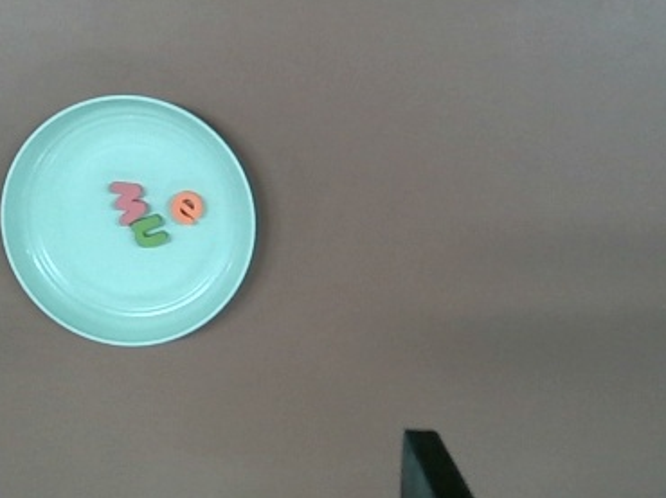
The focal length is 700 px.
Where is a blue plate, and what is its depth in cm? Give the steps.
Position in the image: (114, 288)
Endpoints: (2, 221), (254, 221)
Span in pixels = 254 - 2 = 252 px
Physical span ≈ 19.8 cm
Depth = focal length × physical span / span in pixels = 700 × 19.8 / 252 = 55.0 cm
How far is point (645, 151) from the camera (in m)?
0.532
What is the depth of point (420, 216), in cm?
55.0
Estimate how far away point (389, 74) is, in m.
0.533
